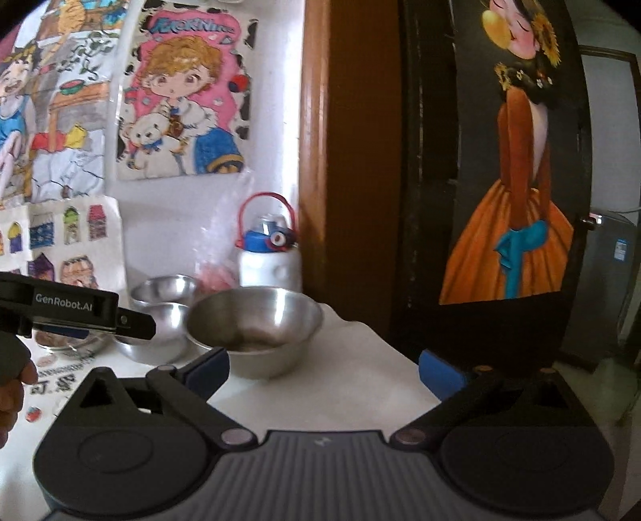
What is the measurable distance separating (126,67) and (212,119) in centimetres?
21.7

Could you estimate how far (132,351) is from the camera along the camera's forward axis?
30.5 cm

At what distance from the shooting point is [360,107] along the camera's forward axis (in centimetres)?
51.3

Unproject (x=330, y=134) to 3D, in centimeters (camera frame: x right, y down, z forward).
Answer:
(1.0, -26.2, 49.4)

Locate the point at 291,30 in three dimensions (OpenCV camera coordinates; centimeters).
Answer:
(-7.6, -56.1, 49.2)

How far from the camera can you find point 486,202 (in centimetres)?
68.3

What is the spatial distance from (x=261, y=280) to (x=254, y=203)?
141 millimetres

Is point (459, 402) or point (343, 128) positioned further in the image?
point (343, 128)

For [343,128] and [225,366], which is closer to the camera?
[225,366]

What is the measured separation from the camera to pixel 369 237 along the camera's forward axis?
62.1cm

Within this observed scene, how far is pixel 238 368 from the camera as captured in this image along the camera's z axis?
298 millimetres

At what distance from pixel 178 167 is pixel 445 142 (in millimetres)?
588

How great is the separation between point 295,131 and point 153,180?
0.298 m

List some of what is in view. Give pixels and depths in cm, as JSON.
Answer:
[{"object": "largest bowl", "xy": [257, 325], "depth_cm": 40.8}]

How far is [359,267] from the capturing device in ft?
2.058

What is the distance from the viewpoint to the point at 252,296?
0.414 metres

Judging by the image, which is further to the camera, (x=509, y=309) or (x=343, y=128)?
(x=509, y=309)

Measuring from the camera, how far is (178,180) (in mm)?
488
